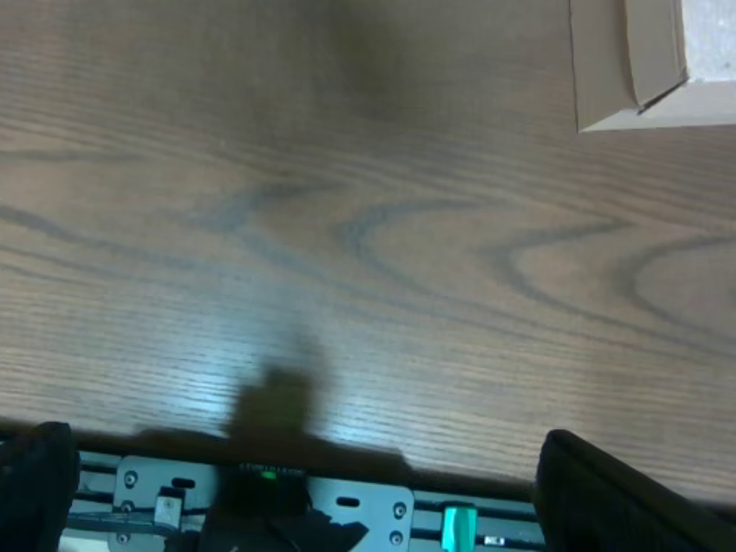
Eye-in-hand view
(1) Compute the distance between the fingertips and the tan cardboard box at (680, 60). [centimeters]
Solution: approx. 30.4 cm
